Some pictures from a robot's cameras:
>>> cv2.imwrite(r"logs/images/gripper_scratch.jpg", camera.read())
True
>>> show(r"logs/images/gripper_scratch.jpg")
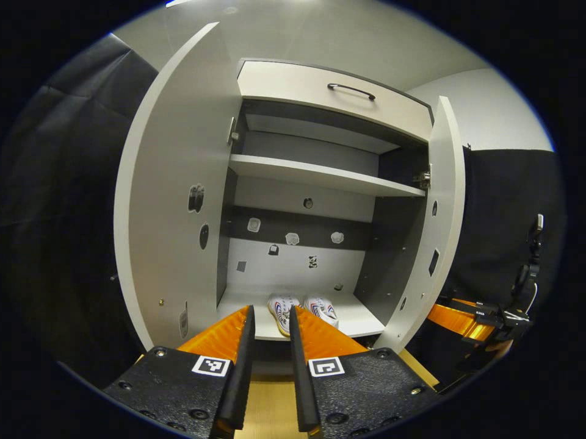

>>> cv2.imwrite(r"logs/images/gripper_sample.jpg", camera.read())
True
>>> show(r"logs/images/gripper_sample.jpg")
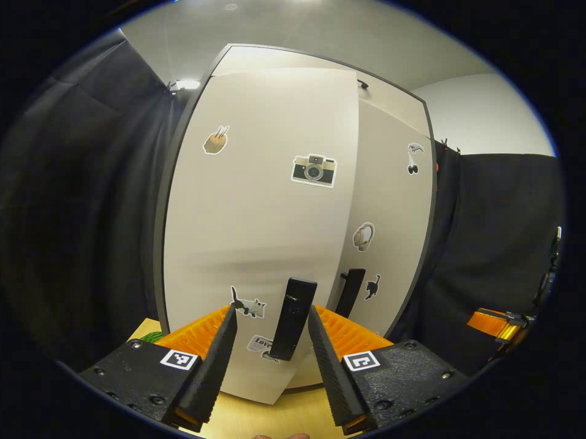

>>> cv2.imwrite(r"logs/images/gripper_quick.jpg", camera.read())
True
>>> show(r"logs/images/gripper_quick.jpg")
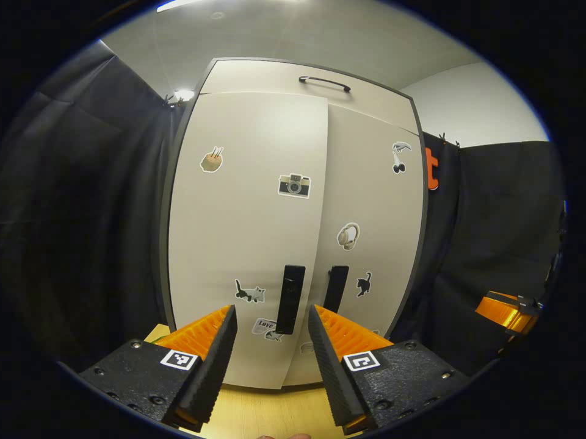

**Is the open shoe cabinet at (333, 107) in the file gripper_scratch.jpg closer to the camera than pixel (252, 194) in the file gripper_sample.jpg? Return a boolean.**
False

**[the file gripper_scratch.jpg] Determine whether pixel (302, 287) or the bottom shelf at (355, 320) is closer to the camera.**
The bottom shelf at (355, 320)

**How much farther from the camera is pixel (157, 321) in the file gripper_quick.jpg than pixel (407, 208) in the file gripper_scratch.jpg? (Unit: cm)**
8.3 cm

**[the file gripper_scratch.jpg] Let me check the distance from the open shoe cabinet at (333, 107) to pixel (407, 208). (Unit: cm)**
35.3 cm

